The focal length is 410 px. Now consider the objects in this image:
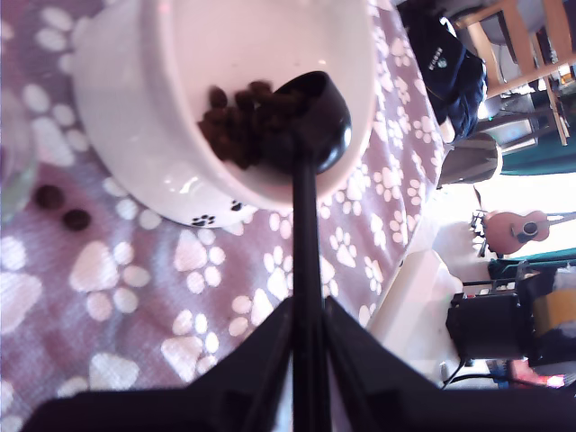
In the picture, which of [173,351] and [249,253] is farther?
[249,253]

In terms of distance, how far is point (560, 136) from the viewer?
115.24 inches

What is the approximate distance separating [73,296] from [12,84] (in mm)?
82

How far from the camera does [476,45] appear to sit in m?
1.809

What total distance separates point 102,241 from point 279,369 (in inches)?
4.07

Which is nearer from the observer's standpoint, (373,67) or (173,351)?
(173,351)

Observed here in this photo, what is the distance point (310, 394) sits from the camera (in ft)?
0.323

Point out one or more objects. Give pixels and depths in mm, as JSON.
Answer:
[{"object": "spoon", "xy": [305, 271], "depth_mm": 124}, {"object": "cat food", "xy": [236, 121], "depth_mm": 184}]

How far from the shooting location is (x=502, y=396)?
56mm

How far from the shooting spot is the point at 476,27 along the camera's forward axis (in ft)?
5.788

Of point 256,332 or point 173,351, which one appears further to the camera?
point 173,351

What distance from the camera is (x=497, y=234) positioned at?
12.819 feet

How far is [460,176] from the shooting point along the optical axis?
312.4cm

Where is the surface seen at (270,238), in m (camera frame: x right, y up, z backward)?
(-0.014, -0.010, -0.244)

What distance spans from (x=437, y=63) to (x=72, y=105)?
1.549m

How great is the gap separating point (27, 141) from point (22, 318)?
0.064 meters

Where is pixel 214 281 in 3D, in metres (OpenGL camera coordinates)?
(-0.040, -0.030, -0.204)

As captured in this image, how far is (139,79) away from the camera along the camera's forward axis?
0.148 meters
